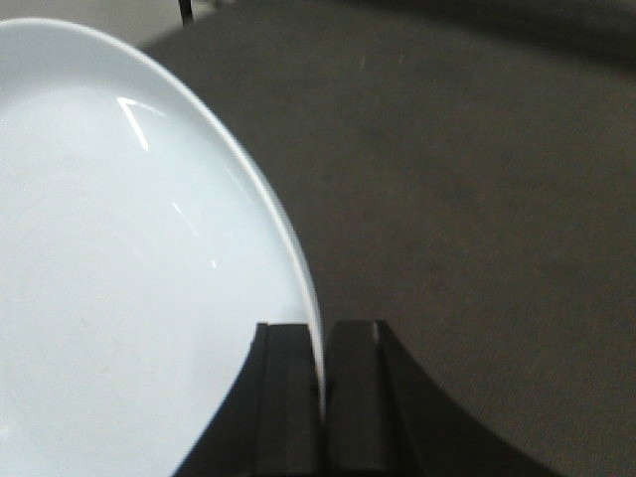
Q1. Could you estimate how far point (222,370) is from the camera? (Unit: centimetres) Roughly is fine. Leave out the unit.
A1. 14

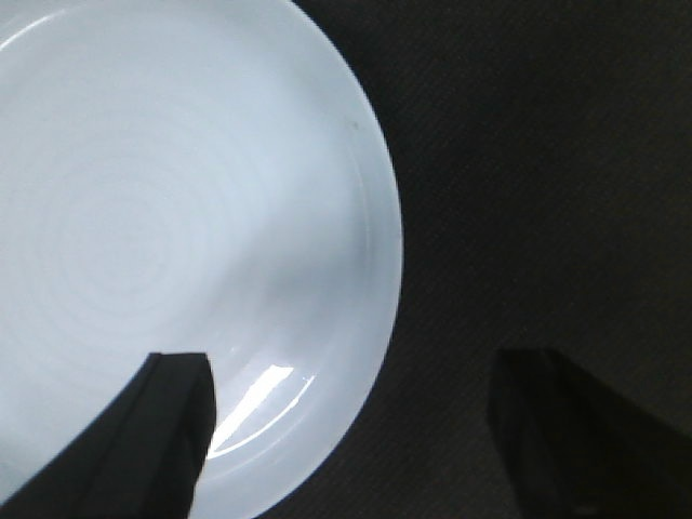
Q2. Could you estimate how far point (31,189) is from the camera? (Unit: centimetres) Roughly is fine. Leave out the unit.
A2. 17

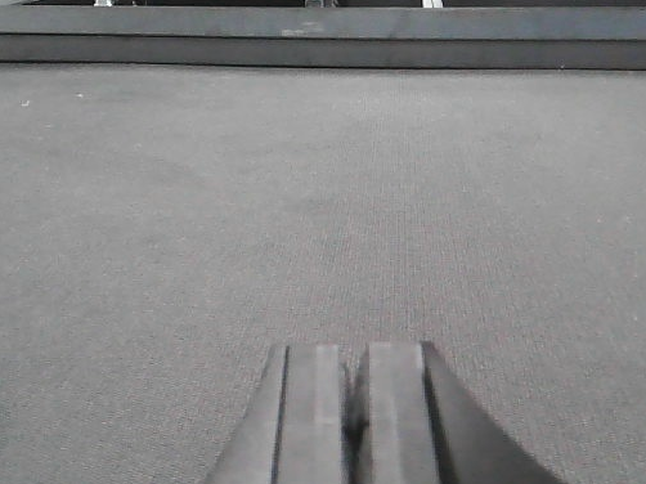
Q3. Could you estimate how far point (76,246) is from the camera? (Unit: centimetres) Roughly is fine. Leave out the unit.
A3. 45

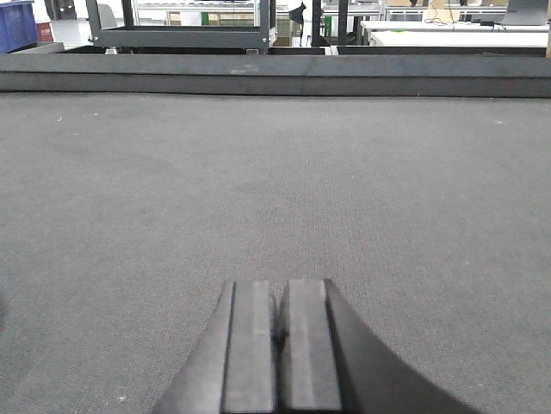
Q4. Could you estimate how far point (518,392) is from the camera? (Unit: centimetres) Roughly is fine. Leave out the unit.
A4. 26

